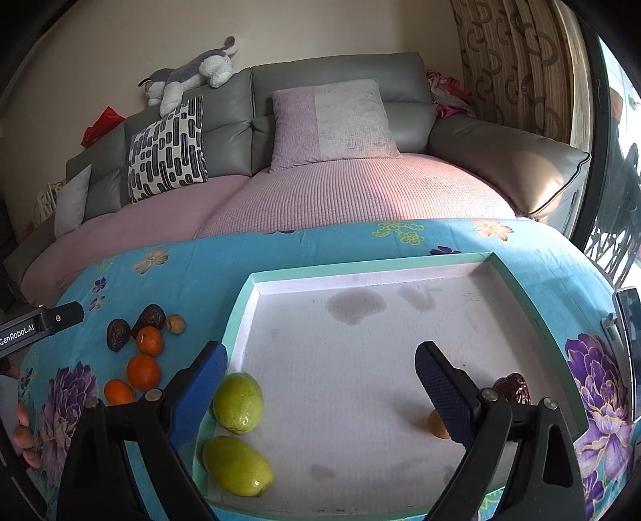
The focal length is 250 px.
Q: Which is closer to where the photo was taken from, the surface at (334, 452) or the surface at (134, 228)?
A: surface at (334, 452)
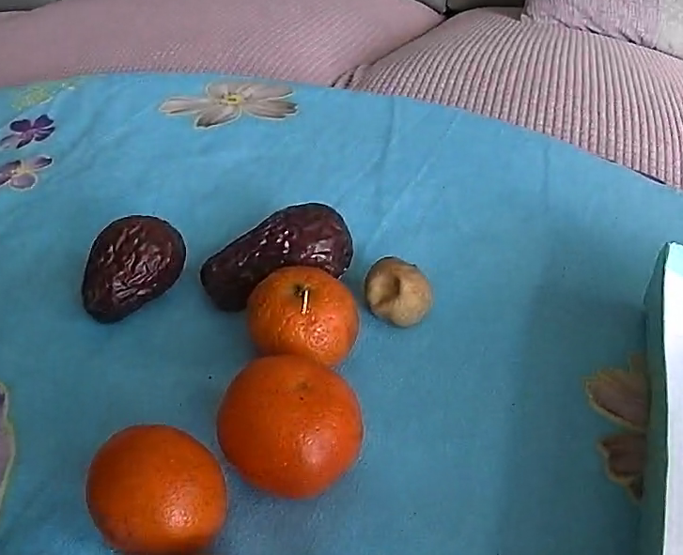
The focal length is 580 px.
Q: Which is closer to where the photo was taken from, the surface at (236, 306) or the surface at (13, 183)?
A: surface at (236, 306)
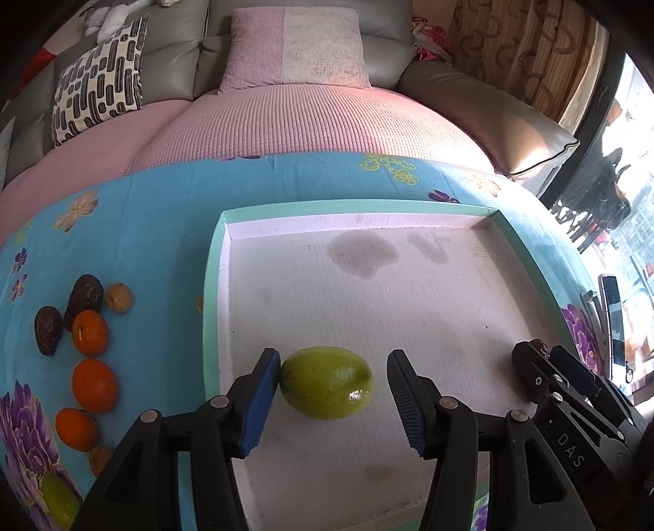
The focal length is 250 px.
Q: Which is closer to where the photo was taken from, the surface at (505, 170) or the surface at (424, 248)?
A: surface at (424, 248)
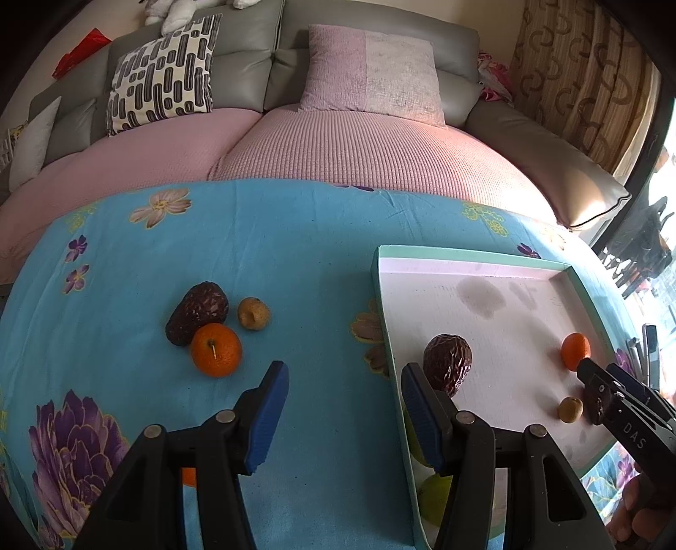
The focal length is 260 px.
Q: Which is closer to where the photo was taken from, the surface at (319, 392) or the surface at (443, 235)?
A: surface at (319, 392)
